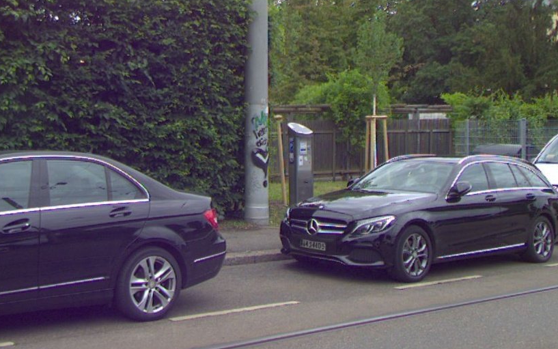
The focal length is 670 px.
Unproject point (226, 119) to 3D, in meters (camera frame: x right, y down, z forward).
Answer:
(-0.90, -0.90, 11.31)

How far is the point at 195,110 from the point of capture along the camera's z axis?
10.8 metres

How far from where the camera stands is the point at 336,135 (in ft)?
71.9

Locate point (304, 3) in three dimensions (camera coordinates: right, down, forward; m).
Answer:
(1.18, -8.19, 33.97)

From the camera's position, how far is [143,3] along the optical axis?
10.4 meters

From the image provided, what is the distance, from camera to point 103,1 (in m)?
9.64

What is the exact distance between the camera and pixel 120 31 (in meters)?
10.0

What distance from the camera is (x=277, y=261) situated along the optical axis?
9043mm

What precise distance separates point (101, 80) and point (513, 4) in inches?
1470

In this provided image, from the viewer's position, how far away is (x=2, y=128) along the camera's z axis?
8811 millimetres

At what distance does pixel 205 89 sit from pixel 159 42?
3.50 ft

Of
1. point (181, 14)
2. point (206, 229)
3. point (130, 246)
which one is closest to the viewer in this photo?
point (130, 246)

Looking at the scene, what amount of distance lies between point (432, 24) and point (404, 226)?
47.2m

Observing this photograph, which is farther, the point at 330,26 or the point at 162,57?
the point at 330,26

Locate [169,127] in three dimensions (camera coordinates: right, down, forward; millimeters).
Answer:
(-1738, -716, 10503)

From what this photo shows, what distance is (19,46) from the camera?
8.71 meters

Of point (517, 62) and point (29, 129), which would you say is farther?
point (517, 62)

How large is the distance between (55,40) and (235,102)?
393cm

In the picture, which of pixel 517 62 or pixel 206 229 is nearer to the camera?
pixel 206 229

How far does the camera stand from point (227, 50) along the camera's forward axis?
11.4 metres

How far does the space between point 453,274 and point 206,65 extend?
15.8 feet

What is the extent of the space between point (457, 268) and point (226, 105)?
4.34 m

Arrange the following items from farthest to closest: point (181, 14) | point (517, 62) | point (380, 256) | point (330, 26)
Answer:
point (517, 62)
point (330, 26)
point (181, 14)
point (380, 256)
